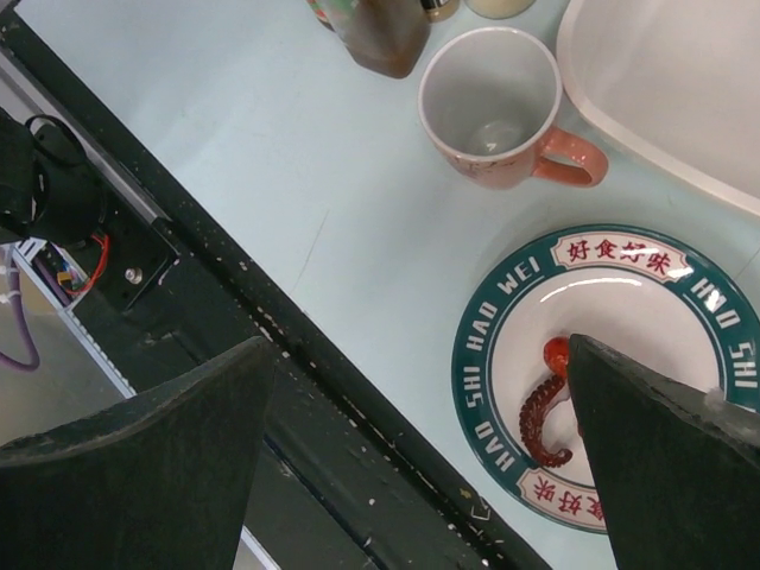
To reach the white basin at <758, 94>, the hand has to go right.
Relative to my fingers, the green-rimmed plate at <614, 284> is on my right.
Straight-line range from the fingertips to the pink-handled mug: 246 millimetres.
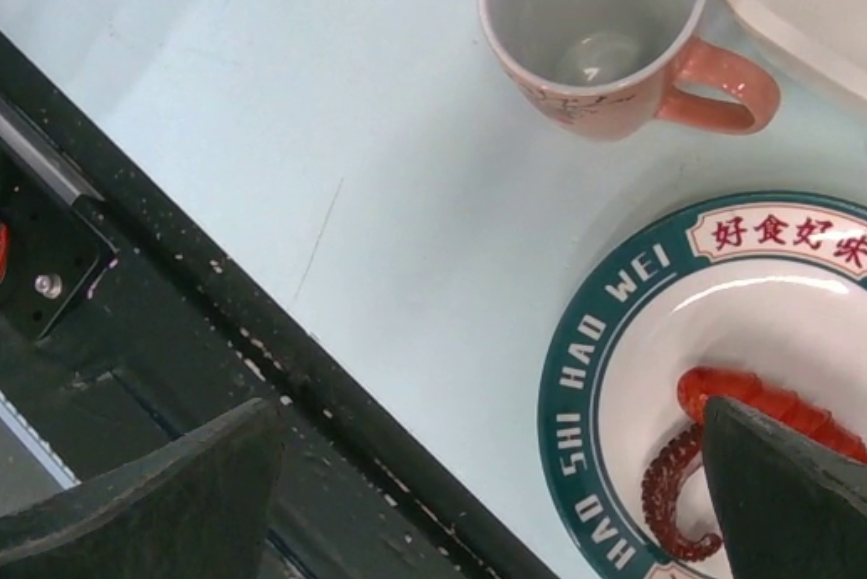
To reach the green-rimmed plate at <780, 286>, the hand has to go right.
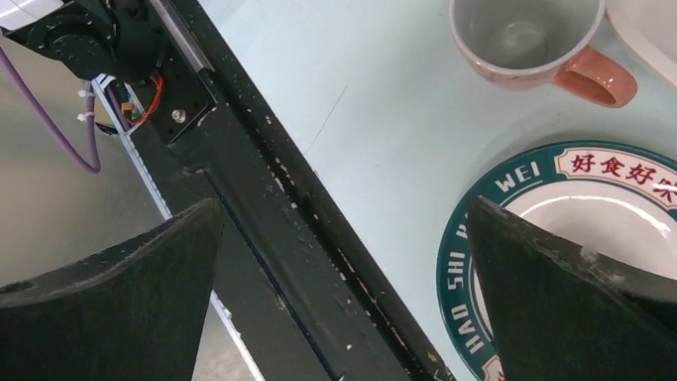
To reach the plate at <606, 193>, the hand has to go right.
